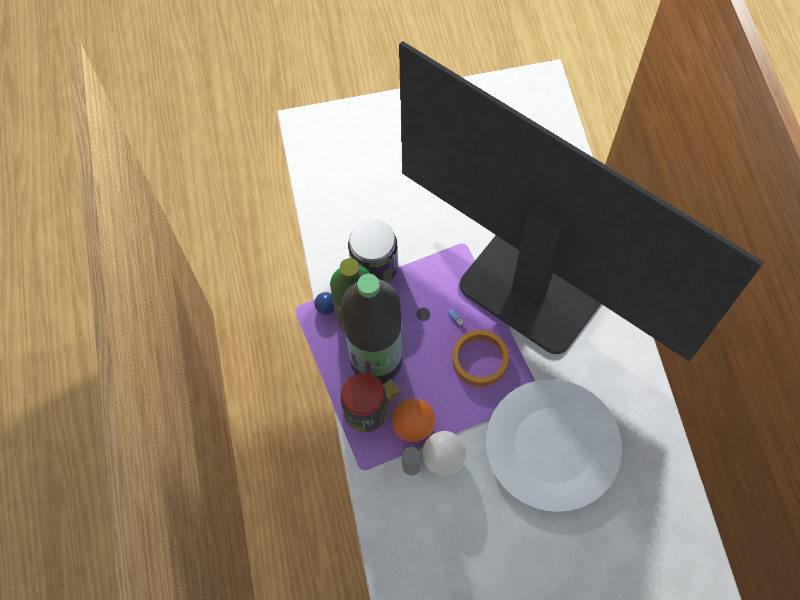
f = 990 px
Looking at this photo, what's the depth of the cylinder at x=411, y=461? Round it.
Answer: 1.5 m.
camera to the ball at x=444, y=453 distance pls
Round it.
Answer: 1.5 m.
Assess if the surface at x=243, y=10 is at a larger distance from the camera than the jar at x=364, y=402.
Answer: Yes.
